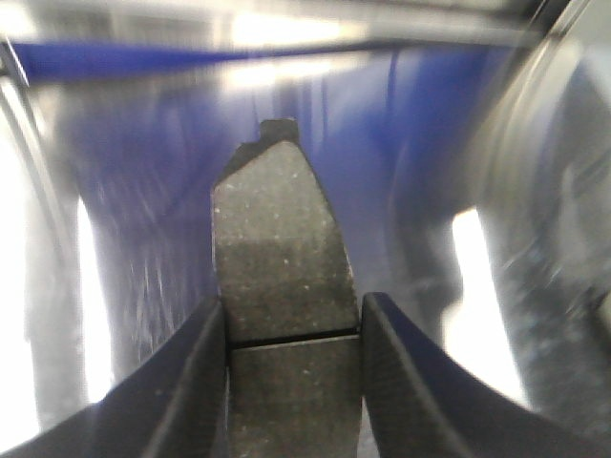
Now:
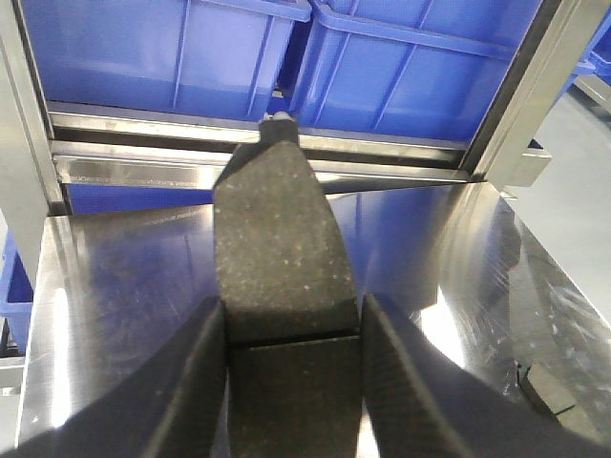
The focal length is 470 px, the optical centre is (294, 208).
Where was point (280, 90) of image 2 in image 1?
out of view
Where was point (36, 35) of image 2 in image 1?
out of view
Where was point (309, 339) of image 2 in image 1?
moved
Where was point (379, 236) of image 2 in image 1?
[418, 118]
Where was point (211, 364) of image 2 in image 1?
on the gripper
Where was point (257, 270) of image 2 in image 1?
moved
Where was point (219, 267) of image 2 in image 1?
moved
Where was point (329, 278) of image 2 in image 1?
moved
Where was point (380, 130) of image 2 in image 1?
out of view
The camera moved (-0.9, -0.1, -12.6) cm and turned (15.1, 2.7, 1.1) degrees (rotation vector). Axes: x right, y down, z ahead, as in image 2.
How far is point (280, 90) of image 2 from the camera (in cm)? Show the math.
In image 1: out of view, so can't triangulate
Estimated depth ~ 73.4 cm
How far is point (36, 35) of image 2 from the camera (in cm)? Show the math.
In image 1: out of view, so can't triangulate
Estimated depth ~ 52.8 cm
